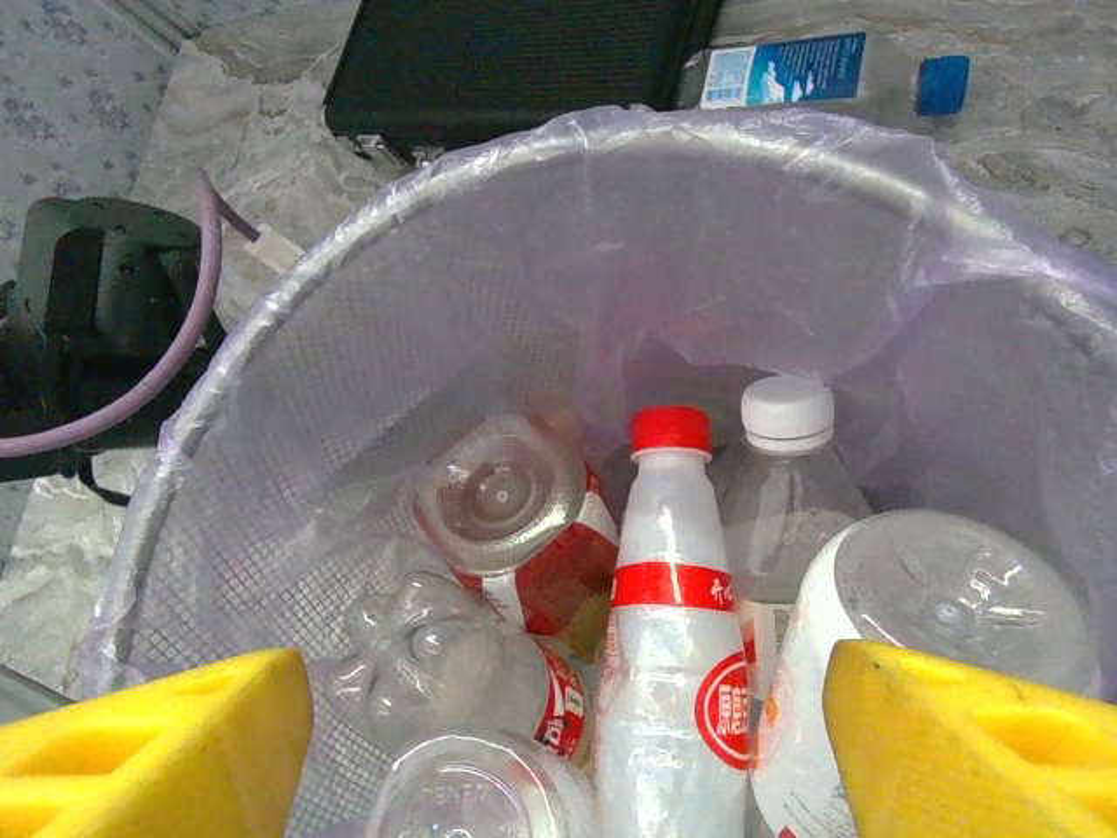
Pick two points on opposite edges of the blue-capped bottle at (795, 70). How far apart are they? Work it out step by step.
Physical size ~ 15.9 cm
Endpoints: (692, 61), (968, 87)
Size in pixels = sqrt((968 - 692)**2 + (87 - 61)**2) = 277 px
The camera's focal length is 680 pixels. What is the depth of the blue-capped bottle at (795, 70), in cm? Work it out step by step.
Distance from the camera = focal length * physical size / size in pixels = 680 * 15.9 / 277 = 39.0 cm
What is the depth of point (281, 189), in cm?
64.9
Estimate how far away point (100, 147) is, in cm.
76.7
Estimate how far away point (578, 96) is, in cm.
44.4
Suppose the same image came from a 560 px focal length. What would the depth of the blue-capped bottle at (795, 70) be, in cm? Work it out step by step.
Distance from the camera = focal length * physical size / size in pixels = 560 * 15.9 / 277 = 32.1 cm
